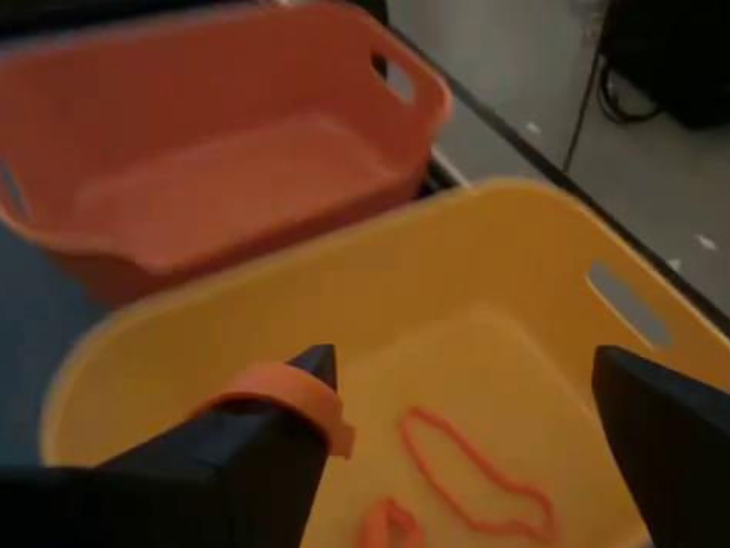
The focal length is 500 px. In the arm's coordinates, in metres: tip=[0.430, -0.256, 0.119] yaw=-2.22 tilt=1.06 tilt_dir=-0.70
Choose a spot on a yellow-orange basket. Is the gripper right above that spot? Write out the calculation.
Yellow-orange basket: at (650, 322)
Going straight down, the gripper lands at: (422, 515)
Gap right in the image ~ 0.092 m
Gap up in the image ~ 0.065 m
Image right, in the arm's axes = (cos(yaw), sin(yaw)) = (cos(-2.22), sin(-2.22)) = (-0.605, -0.797)
Image up, in the arm's axes = (-sin(yaw), cos(yaw)) = (0.797, -0.605)
Move = gap right * image right + gap up * image up = 0.092 * (-0.605, -0.797) + 0.065 * (0.797, -0.605) = (-0.004, -0.113) m
Target = tip + move = (0.430, -0.256) + (-0.004, -0.113) = (0.426, -0.369) m
Length of the move = sqrt((-0.004)**2 + (-0.113)**2) = 0.113 m
Lined up (within 0.02 m)? 0.113 >= 0.02, so no
